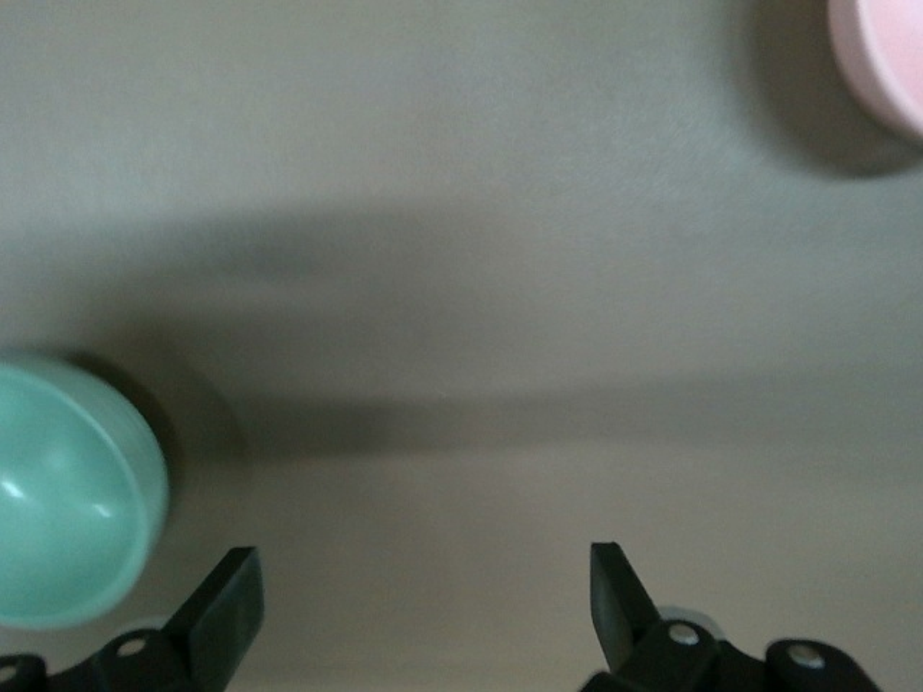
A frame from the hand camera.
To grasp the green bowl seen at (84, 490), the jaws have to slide left.
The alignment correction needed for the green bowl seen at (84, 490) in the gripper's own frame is 18.4 cm to the left and 2.8 cm down.
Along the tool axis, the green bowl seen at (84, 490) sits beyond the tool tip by 12.0 cm.
